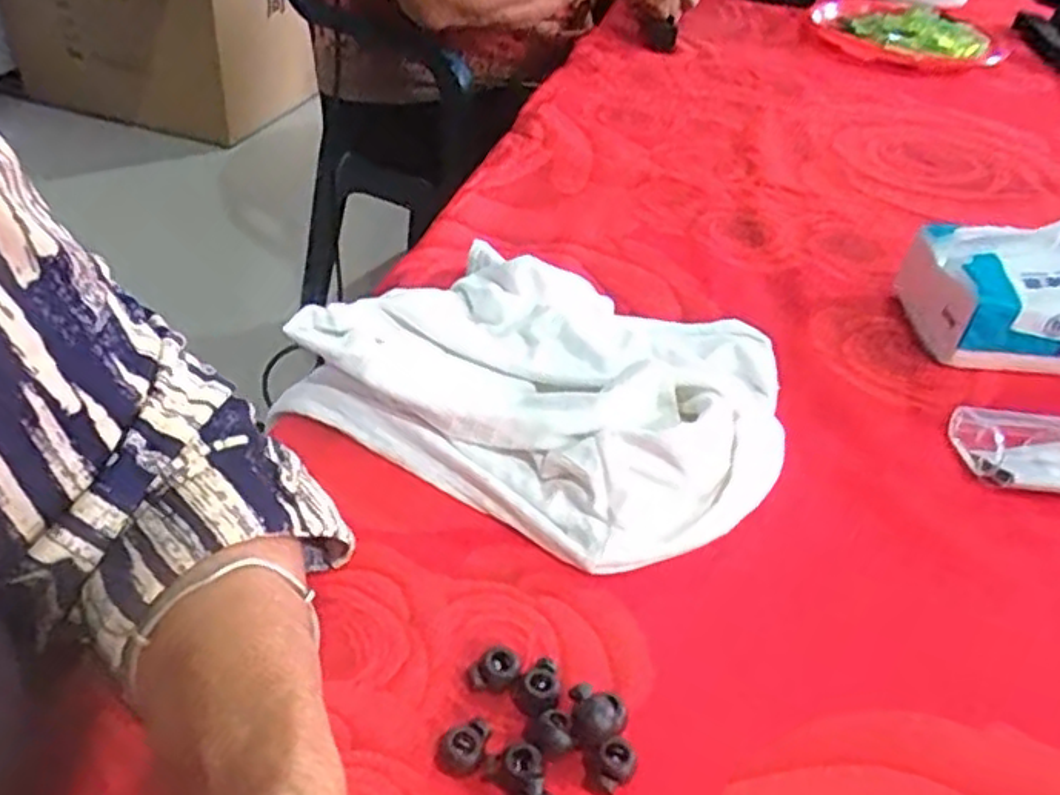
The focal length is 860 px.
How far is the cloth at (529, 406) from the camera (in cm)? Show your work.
Opposite edges: (285, 323), (779, 477)
Real size ≈ 26.2 cm
Apparent size = √((779 − 285)² + (477 − 323)²) = 517 px
Distance from the camera = focal length × real size / apparent size = 860 × 26.2 / 517 = 43.6 cm
